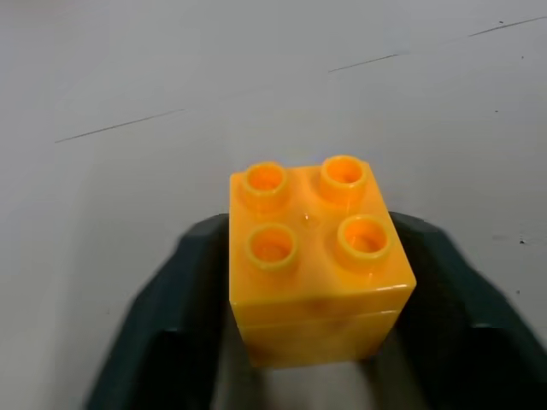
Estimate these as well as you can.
- From the camera's point of view, is point column 203, row 242 or point column 70, row 224 farther away?
- Point column 70, row 224
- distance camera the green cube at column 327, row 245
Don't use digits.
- Not in view
- In terms of distance from the camera, does point column 91, row 177 exceed point column 61, row 246?
- Yes
- Point to the yellow-orange cube.
- column 311, row 257
